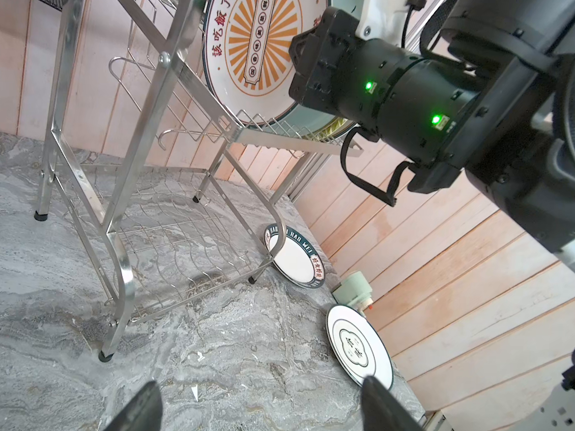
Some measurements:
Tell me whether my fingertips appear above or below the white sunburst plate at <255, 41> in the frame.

below

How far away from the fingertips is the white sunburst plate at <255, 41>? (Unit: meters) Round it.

0.37m

